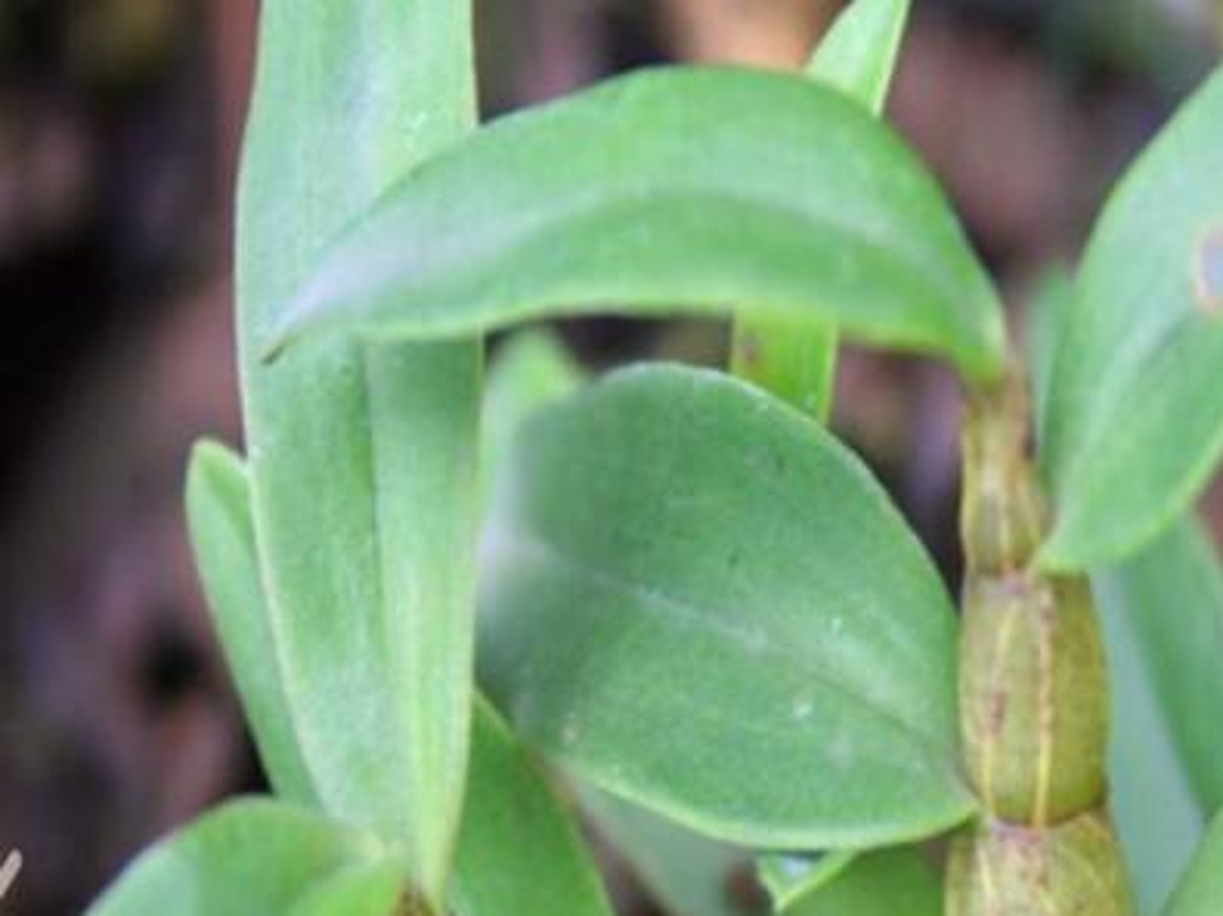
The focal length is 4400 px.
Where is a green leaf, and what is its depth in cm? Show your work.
Location: (667, 224)
Opposite edges: (320, 261), (952, 218)
Apparent size = √((952 − 320)² + (261 − 218)²) = 633 px
Physical size ≈ 4.0 cm
Distance from the camera = focal length × physical size / apparent size = 4400 × 4.0 / 633 = 27.8 cm
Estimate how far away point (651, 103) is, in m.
0.281
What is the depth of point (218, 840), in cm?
27.8
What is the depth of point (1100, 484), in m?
0.282
